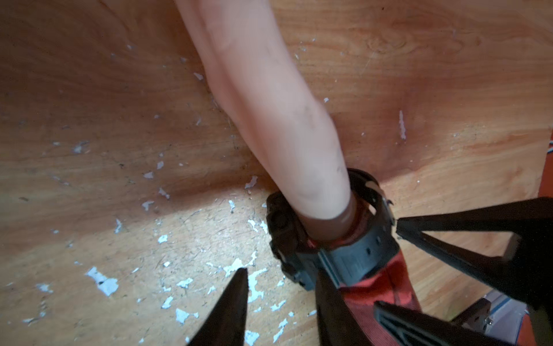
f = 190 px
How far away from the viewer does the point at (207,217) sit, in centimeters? 13.1 centimeters.
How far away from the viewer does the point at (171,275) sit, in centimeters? 12.9 centimeters.
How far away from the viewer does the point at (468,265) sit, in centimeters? 13.8 centimeters.
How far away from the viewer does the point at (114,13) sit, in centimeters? 9.5 centimeters.
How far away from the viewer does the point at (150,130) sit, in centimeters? 11.0 centimeters.
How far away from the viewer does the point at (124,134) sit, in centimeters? 10.5 centimeters.
